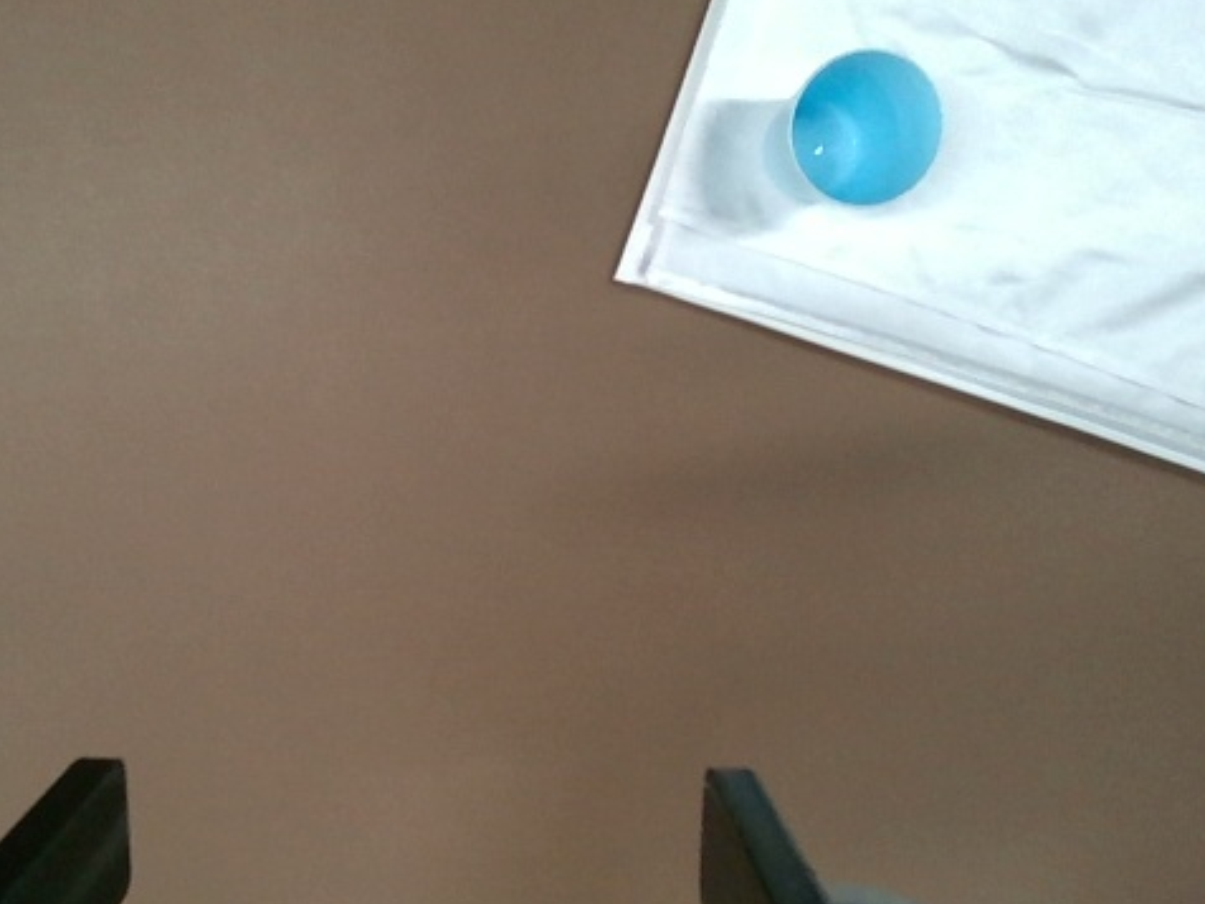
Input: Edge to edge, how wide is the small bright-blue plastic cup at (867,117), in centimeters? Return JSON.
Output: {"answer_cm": 7.3}
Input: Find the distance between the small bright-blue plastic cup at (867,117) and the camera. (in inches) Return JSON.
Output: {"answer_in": 19.8}
